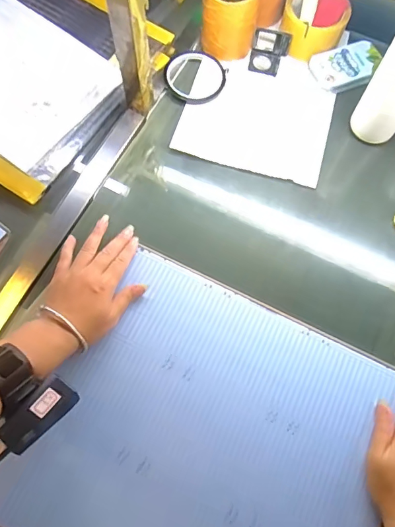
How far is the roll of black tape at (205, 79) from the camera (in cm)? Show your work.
Endpoints: (164, 78), (226, 78)
Physical span ≈ 9.4 cm
Span in the image = 226 - 164 = 62 px
Focal length ≈ 410 px
Depth = focal length · physical span / span in the image = 410 · 9.4 / 62 = 62.2 cm
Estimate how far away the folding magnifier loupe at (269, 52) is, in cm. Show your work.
Endpoints: (276, 30), (265, 75)
Physical span ≈ 6.9 cm
Span in the image = √((276 - 265)² + (75 - 30)²) = 46 px
Depth = focal length · physical span / span in the image = 410 · 6.9 / 46 = 61.5 cm
